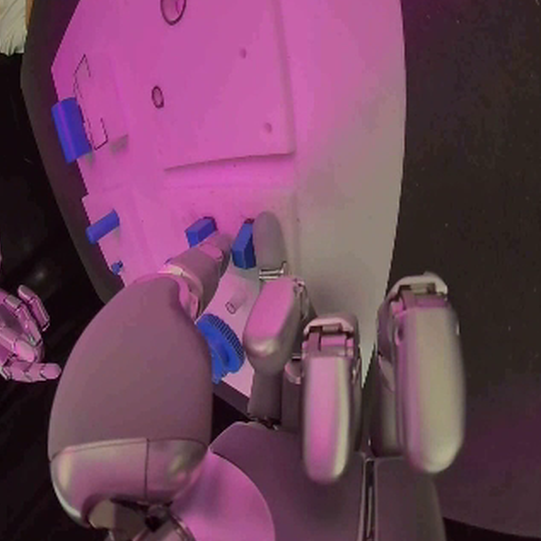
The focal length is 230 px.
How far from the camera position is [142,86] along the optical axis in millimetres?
130

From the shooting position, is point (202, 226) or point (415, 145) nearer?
point (415, 145)

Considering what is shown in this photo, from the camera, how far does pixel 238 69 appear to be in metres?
0.099

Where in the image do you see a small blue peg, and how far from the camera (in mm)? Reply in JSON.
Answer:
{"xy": [118, 268], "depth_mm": 263}

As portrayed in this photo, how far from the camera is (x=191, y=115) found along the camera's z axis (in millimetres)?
122

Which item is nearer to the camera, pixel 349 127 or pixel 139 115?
pixel 349 127

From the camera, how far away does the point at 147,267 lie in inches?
9.32

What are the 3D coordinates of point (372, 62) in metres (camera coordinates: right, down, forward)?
(0.044, -0.069, 0.078)

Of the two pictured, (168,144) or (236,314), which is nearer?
(168,144)

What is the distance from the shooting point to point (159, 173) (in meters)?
0.169

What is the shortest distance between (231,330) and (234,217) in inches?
4.04

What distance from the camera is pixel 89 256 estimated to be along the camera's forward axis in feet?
1.320

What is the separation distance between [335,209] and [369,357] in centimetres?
8.4

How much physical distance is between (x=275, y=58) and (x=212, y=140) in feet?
0.171

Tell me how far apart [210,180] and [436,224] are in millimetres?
132

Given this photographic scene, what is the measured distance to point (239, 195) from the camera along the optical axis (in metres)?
0.134

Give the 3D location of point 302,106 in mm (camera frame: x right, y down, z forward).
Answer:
(16, -62, 100)

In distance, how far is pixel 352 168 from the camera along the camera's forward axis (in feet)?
0.340
